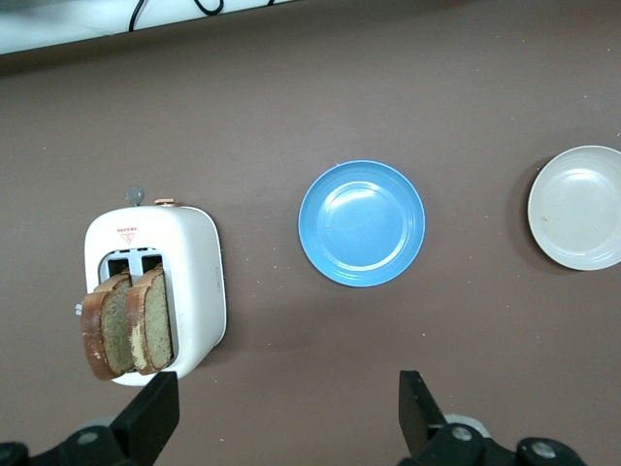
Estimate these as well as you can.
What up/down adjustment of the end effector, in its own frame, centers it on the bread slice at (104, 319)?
down 1.7 in
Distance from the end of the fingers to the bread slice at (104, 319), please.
12.2 in
